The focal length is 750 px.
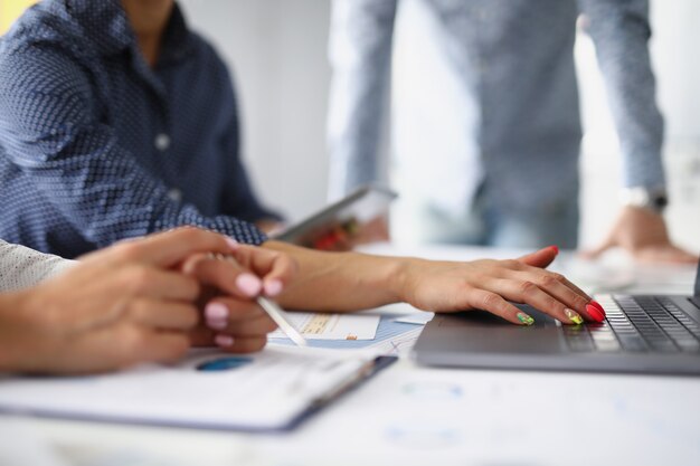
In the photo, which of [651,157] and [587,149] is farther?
[587,149]

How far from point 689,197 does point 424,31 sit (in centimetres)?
206

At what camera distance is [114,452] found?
0.42m

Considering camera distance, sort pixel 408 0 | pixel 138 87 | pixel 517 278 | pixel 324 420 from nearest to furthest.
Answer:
pixel 324 420, pixel 517 278, pixel 138 87, pixel 408 0

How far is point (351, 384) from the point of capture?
21.6 inches

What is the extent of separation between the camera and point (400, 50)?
2.04 metres

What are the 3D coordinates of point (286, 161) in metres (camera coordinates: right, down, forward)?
(-0.30, -0.34, 3.58)

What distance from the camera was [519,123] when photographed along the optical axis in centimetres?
169

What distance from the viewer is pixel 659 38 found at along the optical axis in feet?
10.4

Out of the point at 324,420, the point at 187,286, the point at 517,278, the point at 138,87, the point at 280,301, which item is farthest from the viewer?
the point at 138,87

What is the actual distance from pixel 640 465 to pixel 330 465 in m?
0.17

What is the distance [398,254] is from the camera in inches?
54.8

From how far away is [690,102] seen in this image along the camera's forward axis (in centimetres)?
319

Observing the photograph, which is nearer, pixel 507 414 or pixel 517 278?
pixel 507 414

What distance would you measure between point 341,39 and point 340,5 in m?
0.09

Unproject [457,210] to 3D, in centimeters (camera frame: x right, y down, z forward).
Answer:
(25, -5, 171)

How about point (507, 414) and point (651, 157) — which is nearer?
point (507, 414)

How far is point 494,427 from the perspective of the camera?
47 centimetres

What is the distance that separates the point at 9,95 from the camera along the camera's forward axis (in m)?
0.86

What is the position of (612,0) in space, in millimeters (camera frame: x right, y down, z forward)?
(540, -479, 1543)

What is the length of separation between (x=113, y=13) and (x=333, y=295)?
483 millimetres

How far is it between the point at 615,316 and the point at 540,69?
102 cm

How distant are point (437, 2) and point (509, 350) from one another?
1202mm
